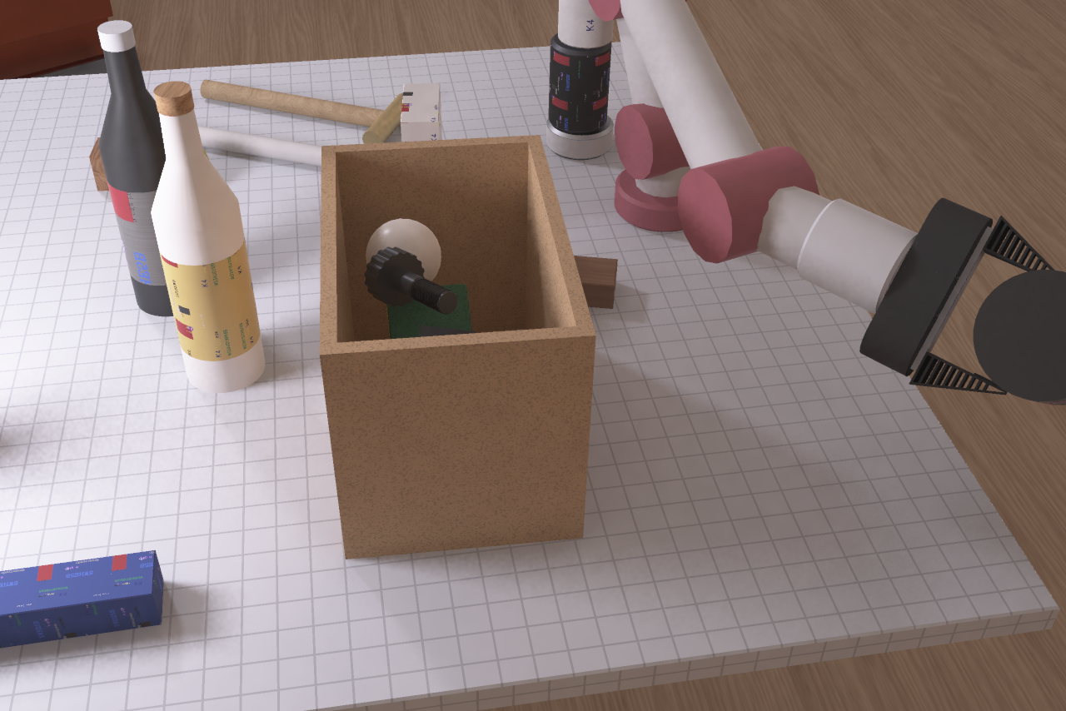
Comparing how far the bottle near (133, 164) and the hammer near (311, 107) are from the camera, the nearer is the bottle.
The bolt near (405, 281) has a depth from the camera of 0.979 meters.
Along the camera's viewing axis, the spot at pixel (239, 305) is 1.095 meters out.
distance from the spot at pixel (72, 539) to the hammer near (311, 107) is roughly 0.739 meters
